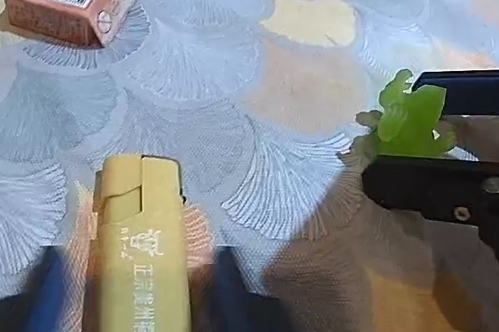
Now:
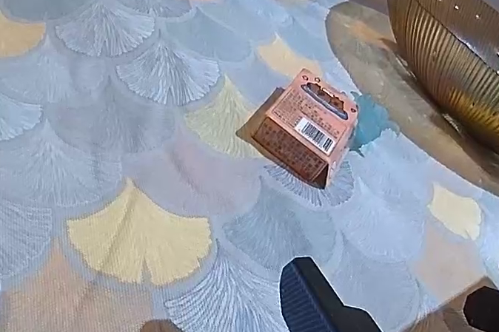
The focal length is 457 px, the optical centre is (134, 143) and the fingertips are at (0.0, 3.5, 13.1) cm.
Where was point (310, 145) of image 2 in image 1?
[60, 6]
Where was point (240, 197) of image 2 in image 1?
out of view
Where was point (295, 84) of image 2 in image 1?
out of view
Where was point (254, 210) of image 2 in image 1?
[5, 101]
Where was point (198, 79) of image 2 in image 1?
out of view
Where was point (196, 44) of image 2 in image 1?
out of view
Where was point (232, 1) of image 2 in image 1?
out of view
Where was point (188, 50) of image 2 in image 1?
out of view
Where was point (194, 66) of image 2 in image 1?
out of view
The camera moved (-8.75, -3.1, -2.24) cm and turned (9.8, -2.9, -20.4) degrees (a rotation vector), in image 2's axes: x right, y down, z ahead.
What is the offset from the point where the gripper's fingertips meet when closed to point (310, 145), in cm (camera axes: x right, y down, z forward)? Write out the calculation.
Match in image 1: (60, 6)
Lens distortion: small
Without the rotation = (60, 6) rotated by (-9.8, 2.9, 20.4) degrees = (122, 74)
Disparity in x = 122 - 310 = -188 px
Pixels from centre = 122 - 134 = -12 px
Depth = (focal length * move right - pixels from centre * move ahead) / disparity = (457 * (-8.75) - (-12) * (-2.24)) / (-188) = (-3998.75 - 26.88) / (-188) = -4025.63 / (-188) = 21.4 cm
Right of the camera ≈ 8.7 cm
Down from the camera ≈ 0.1 cm
From the fingertips = (right, down, depth) - fingertips = (8.7, 0.1, 21.4) - (0.0, 3.5, 13.1) = (8.7, -3.4, 8.3) cm
Between the fingers? no
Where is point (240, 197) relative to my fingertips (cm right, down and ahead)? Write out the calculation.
Match in image 1: out of view, so can't triangulate
Depth ≈ 19.4 cm
Right of the camera = (x - centre x) * depth / focal length = (240 - 134) * 19.4 / 457 = 4.5 cm
Down from the camera = (y - centre y) * depth / focal length = (197 - 143) * 19.4 / 457 = 2.3 cm
From the fingertips = (right, down, depth) - fingertips = (4.5, 2.3, 19.4) - (0.0, 3.5, 13.1) = (4.5, -1.2, 6.3) cm
Between the fingers? no
